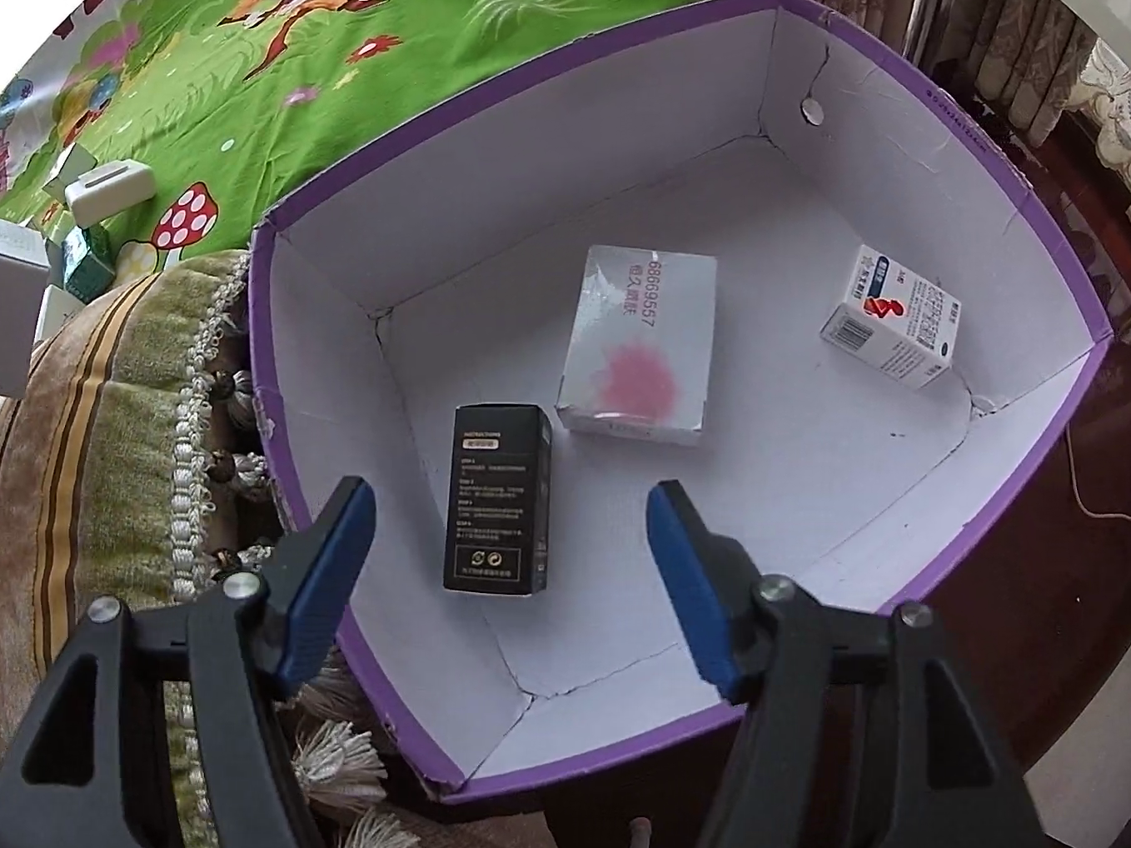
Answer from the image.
Looking at the picture, what's the actual width of the black box at (x=502, y=442) in mm? No need to be exact. Format: JSON
Answer:
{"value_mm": 43}
